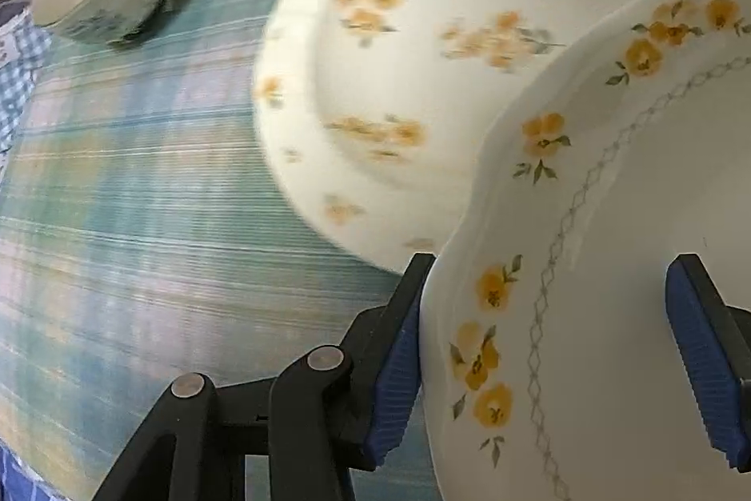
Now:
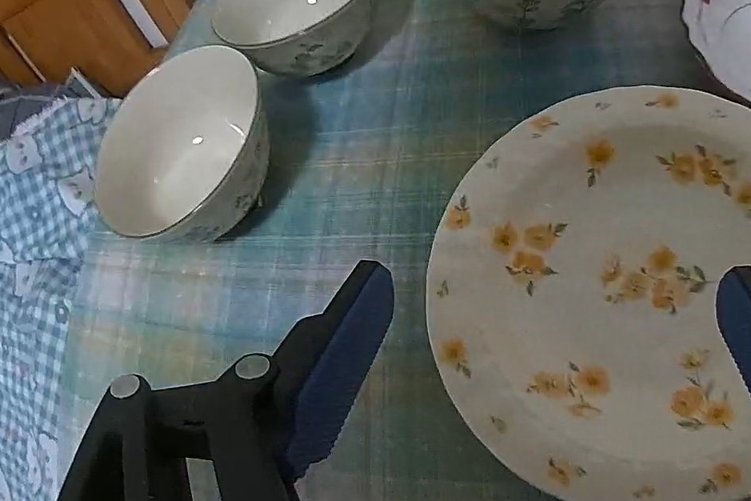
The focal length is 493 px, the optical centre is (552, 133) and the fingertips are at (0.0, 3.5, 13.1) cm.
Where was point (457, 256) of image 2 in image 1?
[296, 6]
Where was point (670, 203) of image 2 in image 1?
out of view
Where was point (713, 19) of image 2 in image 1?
out of view
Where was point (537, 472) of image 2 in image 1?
[315, 209]
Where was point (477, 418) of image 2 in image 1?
[275, 149]
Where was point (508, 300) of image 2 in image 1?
[337, 49]
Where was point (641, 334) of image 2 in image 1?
[471, 90]
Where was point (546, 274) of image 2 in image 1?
[385, 31]
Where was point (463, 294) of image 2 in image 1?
[294, 39]
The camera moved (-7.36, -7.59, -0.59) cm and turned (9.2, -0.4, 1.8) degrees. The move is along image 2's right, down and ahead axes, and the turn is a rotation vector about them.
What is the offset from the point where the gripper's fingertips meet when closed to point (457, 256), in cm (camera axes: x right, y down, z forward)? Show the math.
In image 1: (296, 6)
Lens distortion: too large to triangulate
Depth by eye ≈ 21.0 cm
Right of the camera ≈ -4.2 cm
Down from the camera ≈ 5.4 cm
Offset = (right, down, depth) - fingertips = (-4.2, 5.4, 21.0) - (0.0, 3.5, 13.1) = (-4.2, 1.9, 7.9) cm
Between the fingers? no
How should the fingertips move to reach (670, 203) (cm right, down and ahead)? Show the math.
In image 1: out of view, so can't triangulate
Depth by eye ≈ 24.5 cm
Right of the camera ≈ 6.0 cm
Down from the camera ≈ 3.6 cm
Offset = (right, down, depth) - fingertips = (6.0, 3.6, 24.5) - (0.0, 3.5, 13.1) = (6.0, 0.1, 11.4) cm
Between the fingers? no
